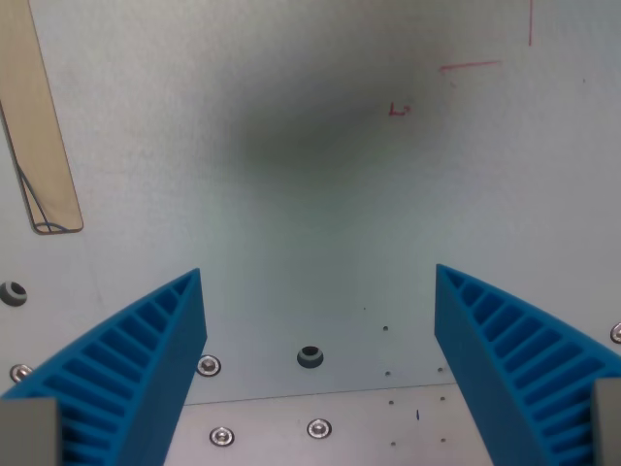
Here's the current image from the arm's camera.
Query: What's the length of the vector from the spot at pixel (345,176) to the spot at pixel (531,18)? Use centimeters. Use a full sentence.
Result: The distance from the spot at pixel (345,176) to the spot at pixel (531,18) is 10.6 centimetres.
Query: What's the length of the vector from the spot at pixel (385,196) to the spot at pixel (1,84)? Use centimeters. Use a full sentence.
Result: The distance from the spot at pixel (385,196) to the spot at pixel (1,84) is 18.3 centimetres.
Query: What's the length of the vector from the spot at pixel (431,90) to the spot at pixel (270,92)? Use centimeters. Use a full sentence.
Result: The distance from the spot at pixel (431,90) to the spot at pixel (270,92) is 7.4 centimetres.
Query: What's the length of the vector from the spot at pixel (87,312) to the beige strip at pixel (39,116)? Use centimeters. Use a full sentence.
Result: The distance from the spot at pixel (87,312) to the beige strip at pixel (39,116) is 10.4 centimetres.
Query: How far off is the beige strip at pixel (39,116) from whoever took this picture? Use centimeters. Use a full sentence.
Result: From the look of it, the beige strip at pixel (39,116) is 27.0 centimetres from the camera.
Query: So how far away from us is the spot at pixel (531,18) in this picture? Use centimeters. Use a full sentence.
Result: Relative to the camera, the spot at pixel (531,18) sits at a depth of 25.8 centimetres.
